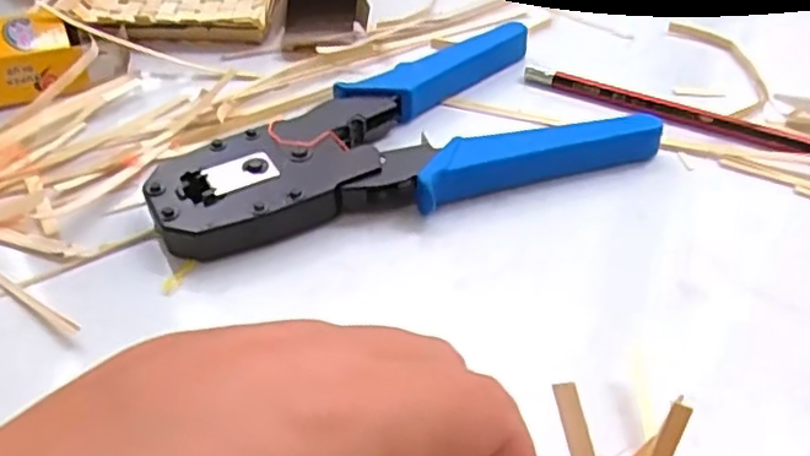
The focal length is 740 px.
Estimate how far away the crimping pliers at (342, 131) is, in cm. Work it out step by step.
Edges: (159, 238), (658, 117)
Real size parallel to the image plane ~ 21.2 cm
Size in the image = sqrt((658 - 159)**2 + (238 - 117)**2) = 513 px
Distance from the camera = focal length * real size / size in the image = 740 * 21.2 / 513 = 30.6 cm
